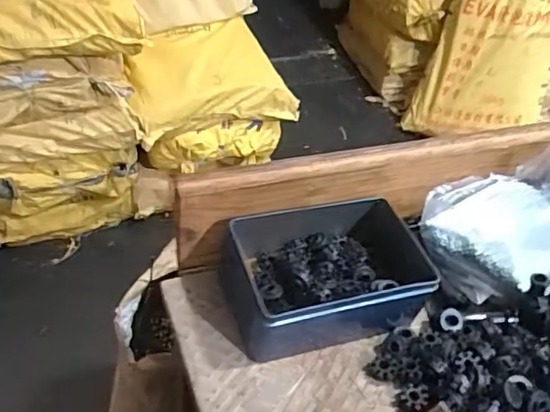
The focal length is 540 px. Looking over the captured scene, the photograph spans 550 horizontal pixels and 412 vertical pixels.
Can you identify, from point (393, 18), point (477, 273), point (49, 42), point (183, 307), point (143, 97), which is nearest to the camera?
point (183, 307)

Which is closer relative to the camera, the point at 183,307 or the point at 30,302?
the point at 183,307

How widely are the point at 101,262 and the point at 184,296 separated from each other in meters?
1.07

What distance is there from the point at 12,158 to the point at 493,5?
1601 mm

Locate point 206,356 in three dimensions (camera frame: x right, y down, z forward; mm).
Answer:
(-53, 116, 414)

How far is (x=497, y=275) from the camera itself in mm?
478

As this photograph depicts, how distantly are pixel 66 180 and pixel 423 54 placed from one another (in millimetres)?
1451

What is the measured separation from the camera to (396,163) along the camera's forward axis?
476 millimetres

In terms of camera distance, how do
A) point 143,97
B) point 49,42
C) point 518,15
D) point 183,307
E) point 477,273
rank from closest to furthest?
point 183,307
point 477,273
point 49,42
point 143,97
point 518,15

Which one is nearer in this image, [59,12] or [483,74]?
[59,12]

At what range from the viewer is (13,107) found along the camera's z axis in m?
1.16

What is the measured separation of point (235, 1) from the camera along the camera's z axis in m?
1.55

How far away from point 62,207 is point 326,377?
3.874 ft

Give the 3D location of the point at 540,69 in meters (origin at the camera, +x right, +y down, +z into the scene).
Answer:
(0.972, -0.501, 2.072)

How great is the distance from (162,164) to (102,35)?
1.456 ft

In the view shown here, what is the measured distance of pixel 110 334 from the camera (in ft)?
4.39

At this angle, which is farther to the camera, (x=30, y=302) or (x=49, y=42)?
(x=30, y=302)

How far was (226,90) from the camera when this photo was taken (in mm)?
1382

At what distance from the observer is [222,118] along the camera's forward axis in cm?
144.6

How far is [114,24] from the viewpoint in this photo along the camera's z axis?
1119mm

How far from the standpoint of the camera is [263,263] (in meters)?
0.47

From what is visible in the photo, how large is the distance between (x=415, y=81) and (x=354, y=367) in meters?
1.98

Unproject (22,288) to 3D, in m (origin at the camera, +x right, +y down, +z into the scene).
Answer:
(-0.654, 0.214, 1.367)
